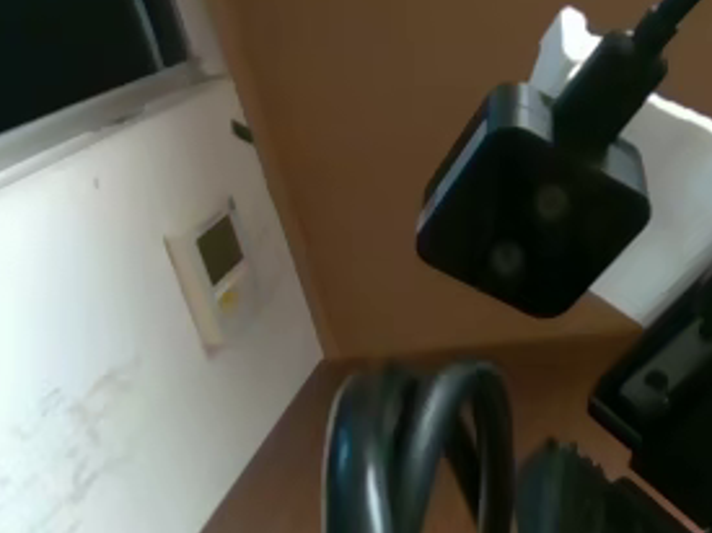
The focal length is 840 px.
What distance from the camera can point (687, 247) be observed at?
7.84 inches

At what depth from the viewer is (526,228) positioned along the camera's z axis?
0.190 metres

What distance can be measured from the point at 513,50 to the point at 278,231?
1.139 ft

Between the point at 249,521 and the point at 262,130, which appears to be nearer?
the point at 249,521

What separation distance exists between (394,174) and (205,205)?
22.6 cm

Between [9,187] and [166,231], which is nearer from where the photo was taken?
[9,187]

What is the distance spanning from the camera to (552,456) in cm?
20.5

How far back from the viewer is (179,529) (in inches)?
30.27

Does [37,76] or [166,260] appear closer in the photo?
[166,260]

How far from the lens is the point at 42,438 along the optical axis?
636 millimetres

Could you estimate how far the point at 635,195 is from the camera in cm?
18.1

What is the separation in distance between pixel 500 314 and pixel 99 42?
1.920 feet

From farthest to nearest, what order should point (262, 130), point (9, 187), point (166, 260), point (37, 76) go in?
1. point (37, 76)
2. point (262, 130)
3. point (166, 260)
4. point (9, 187)

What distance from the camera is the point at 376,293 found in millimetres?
1056

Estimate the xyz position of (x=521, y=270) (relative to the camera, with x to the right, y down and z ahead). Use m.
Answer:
(0.039, 0.001, 0.196)

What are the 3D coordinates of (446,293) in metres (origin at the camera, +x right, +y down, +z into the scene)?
(0.111, 0.034, 1.025)

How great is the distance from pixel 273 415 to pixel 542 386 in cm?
30.6

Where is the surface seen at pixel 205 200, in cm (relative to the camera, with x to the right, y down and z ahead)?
(-15.6, -6.7, 89.8)

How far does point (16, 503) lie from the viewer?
1.974ft

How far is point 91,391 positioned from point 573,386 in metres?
0.478

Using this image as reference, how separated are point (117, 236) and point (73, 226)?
56mm

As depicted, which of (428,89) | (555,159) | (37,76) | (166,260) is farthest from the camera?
(37,76)

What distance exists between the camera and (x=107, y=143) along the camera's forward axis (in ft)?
2.511
